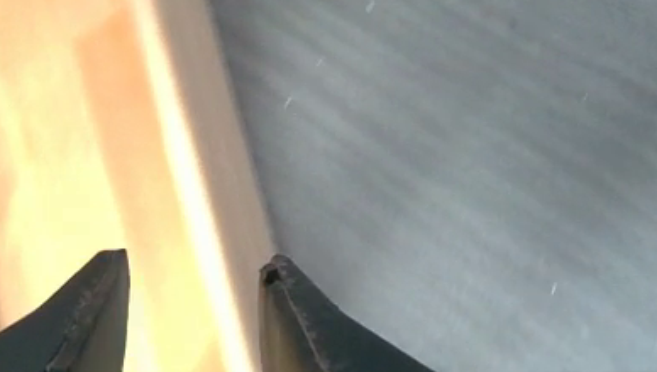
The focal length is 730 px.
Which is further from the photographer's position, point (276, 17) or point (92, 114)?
point (92, 114)

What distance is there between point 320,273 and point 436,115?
9.6 centimetres

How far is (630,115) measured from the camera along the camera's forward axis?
0.317 meters

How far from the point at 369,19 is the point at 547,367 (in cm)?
17.5

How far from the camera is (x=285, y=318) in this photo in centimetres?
10.9

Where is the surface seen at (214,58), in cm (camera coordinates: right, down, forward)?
(-6.0, -6.7, 37.7)

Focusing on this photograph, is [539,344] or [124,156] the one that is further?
[124,156]

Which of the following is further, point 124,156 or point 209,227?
point 124,156

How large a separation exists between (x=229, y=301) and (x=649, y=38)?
0.208 meters

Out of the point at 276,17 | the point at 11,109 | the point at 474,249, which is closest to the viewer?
the point at 474,249

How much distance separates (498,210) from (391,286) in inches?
2.41

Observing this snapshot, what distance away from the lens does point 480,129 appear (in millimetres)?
337

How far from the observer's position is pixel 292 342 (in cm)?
9.9

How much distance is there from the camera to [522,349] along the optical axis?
340 millimetres

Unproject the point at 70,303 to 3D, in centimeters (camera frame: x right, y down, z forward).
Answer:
(-3.9, 1.8, 10.6)

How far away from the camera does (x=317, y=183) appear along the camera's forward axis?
37.0 centimetres

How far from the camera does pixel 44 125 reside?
44.4 centimetres

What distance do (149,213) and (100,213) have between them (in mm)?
37

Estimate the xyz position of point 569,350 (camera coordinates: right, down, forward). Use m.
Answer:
(0.100, 0.070, 0.333)

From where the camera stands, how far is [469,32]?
0.336 metres

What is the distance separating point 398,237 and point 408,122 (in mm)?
54

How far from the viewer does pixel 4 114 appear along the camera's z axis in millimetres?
459

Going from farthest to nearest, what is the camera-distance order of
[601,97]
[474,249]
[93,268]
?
1. [474,249]
2. [601,97]
3. [93,268]
